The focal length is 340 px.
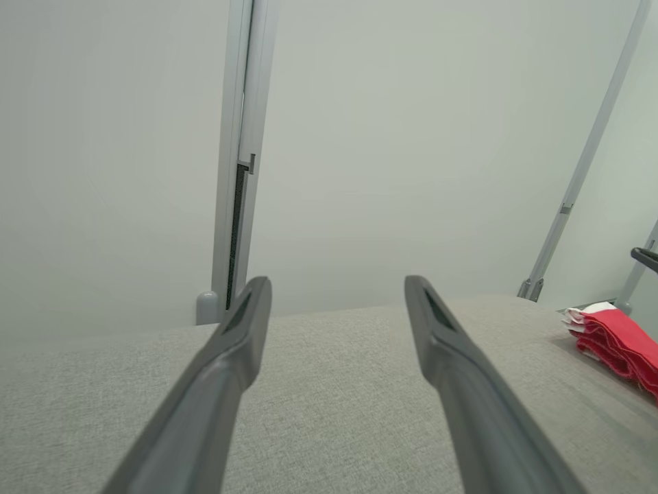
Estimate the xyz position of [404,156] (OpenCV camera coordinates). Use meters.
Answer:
(0.161, -0.191, 0.715)

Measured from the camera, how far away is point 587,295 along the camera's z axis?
1.296 metres

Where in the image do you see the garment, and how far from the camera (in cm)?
(647, 360), 32.0 cm

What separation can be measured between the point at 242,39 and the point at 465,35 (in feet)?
1.466

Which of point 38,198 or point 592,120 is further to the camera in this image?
point 592,120

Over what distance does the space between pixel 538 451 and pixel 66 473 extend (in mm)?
230

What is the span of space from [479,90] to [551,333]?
1.795 feet

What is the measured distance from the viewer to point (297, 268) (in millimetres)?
705

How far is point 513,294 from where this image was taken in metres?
1.112

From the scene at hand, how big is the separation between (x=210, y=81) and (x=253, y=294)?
0.521 meters

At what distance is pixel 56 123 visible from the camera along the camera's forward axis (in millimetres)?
452

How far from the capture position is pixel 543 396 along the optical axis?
301mm

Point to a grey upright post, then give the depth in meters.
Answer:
(236, 137), 0.565 meters

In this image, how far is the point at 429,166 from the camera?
0.753 m

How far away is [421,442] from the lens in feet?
0.749

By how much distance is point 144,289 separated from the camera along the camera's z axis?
58.4 cm

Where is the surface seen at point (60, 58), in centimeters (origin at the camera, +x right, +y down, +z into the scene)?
(-33.7, -23.7, 43.1)

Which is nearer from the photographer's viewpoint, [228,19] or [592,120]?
[228,19]

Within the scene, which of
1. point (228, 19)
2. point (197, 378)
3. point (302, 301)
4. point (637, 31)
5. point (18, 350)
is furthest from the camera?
point (637, 31)
